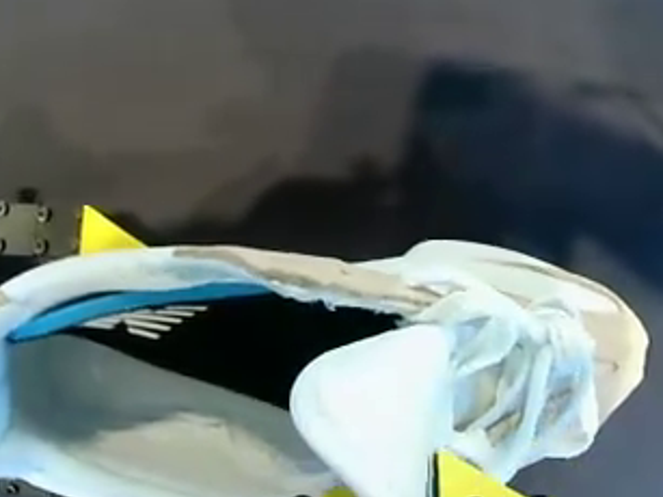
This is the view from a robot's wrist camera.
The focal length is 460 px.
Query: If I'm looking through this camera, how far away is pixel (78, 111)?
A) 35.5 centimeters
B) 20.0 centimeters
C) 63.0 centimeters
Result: B
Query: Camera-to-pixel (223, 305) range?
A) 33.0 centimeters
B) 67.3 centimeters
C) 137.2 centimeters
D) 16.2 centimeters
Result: D
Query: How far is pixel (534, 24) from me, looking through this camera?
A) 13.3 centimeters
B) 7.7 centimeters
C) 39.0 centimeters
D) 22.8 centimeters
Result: D
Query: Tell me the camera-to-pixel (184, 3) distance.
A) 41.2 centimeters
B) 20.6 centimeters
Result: B
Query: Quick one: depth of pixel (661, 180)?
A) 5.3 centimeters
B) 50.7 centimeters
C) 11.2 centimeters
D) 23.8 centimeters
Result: D
